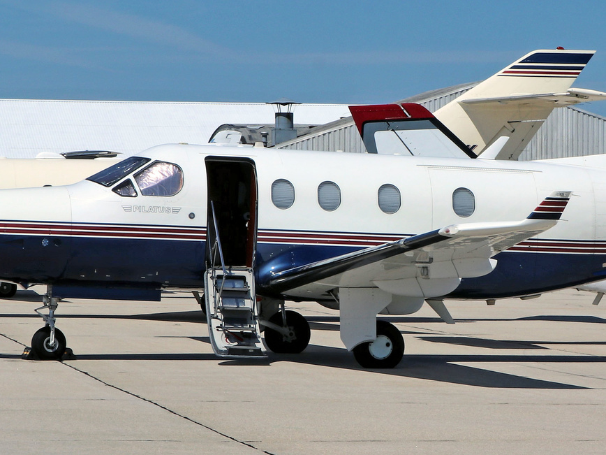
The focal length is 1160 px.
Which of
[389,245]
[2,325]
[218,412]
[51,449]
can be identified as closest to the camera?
[51,449]

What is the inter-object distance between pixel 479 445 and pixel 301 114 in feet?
209

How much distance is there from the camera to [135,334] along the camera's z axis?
59.1 feet

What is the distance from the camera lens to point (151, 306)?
25489 millimetres

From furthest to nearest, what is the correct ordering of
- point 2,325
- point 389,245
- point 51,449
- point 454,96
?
point 454,96 → point 2,325 → point 389,245 → point 51,449

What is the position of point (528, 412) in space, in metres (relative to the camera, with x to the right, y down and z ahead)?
(1.95, 1.61, 9.96)

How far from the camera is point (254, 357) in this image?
14.1 metres

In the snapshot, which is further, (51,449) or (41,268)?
(41,268)

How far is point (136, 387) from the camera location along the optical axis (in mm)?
11306

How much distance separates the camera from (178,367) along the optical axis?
13.2m

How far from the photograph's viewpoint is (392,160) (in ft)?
49.4

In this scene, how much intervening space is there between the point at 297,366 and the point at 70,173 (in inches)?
502

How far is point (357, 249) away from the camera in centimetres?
1444

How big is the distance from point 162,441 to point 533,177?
831cm

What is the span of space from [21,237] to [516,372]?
585 centimetres

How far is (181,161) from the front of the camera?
14.3 m

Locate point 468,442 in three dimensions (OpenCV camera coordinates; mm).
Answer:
(1209, 1566, 8408)

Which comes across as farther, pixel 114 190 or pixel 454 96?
pixel 454 96

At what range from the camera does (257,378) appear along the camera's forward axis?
12290mm

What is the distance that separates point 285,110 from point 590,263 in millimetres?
38599

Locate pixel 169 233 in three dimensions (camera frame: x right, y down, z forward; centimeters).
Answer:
(-158, 8, 1400)

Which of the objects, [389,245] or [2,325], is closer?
[389,245]

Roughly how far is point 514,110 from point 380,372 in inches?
410
